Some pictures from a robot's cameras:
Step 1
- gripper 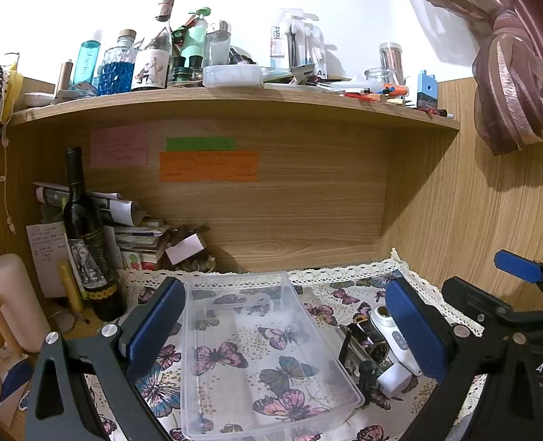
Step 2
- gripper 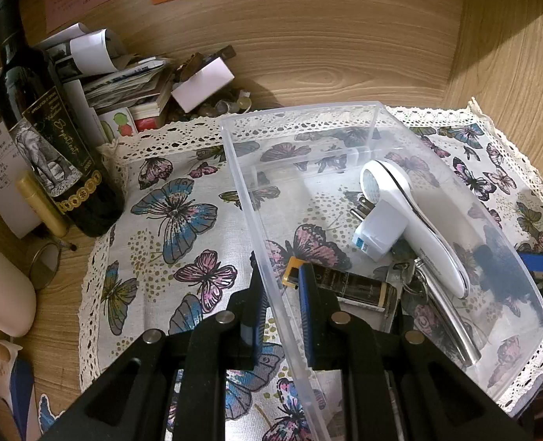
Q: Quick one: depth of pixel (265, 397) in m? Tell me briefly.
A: About 0.122 m.
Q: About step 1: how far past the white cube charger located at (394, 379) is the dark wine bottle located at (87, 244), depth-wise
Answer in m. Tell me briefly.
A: 0.072 m more distance.
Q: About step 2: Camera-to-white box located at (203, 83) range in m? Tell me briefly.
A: The depth is 0.237 m.
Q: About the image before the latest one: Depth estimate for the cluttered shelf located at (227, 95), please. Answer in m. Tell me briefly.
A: Roughly 0.241 m.
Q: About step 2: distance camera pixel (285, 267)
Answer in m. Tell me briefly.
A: 0.185 m from the camera.
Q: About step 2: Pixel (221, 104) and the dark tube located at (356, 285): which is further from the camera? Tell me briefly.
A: That's pixel (221, 104).
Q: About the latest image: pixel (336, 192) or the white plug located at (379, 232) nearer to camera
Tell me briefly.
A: The white plug located at (379, 232) is closest.
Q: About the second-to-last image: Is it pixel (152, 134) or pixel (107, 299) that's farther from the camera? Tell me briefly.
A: Pixel (152, 134).
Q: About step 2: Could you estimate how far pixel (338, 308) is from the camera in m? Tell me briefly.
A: It's about 0.084 m away.
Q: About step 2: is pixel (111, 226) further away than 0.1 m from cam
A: yes
